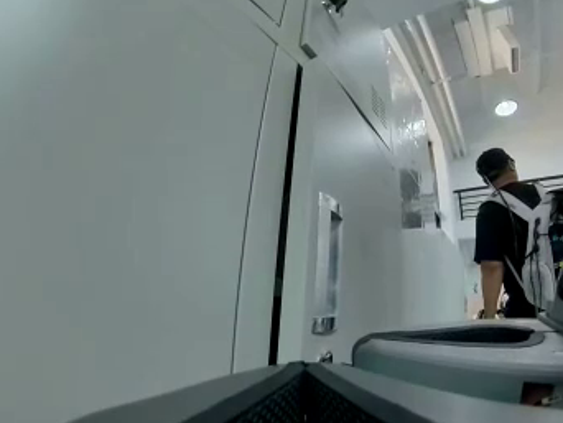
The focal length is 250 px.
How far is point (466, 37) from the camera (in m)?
2.985
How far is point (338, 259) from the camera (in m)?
0.245
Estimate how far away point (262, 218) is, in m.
0.175
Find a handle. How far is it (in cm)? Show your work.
Pixel: (330, 214)
Endpoints: (324, 335), (331, 198)
Apparent size = √((331 - 324)² + (335 - 198)²) = 137 px
Physical size ≈ 13.1 cm
Depth = focal length · physical size / apparent size = 250 · 13.1 / 137 = 23.9 cm
